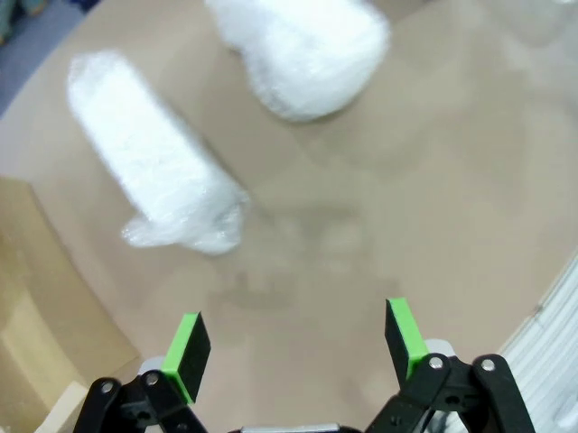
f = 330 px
Quick one: depth of the surface at x=56, y=295? (in millimeters) Just the number. -> 226
Find the distance between the surface at x=443, y=156 and the surface at x=104, y=240. (in millimeters) Just the number. -> 322
Depth reading at the surface at x=443, y=156? (in millimeters) Just the number. -> 262
how far away is the surface at x=49, y=272 from the camera in this shot
(in millimeters) Just the number. -> 237
